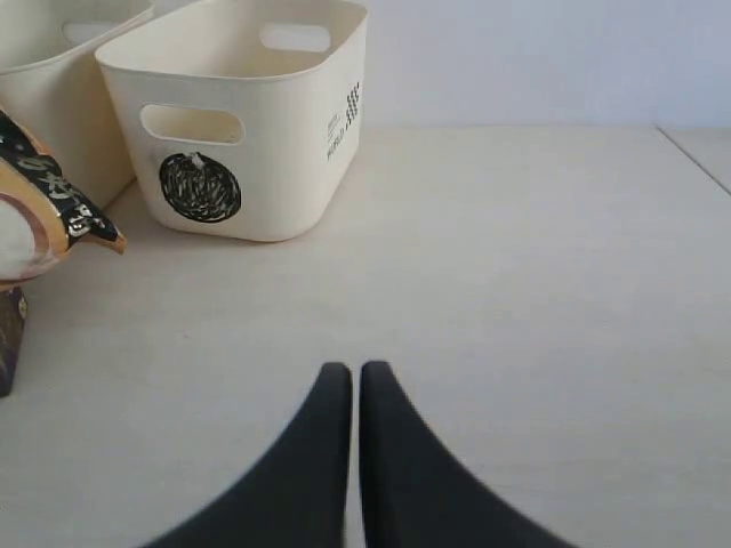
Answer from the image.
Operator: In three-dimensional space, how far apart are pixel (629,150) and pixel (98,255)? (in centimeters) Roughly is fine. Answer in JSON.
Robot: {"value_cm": 54}
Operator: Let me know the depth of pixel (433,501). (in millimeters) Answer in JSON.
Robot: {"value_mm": 69}
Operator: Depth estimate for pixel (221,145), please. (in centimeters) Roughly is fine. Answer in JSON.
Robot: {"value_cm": 41}
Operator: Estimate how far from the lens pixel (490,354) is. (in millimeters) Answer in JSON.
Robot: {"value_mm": 366}
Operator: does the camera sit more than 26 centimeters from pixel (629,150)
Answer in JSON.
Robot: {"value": true}
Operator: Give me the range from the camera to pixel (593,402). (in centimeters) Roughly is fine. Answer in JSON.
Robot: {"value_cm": 34}
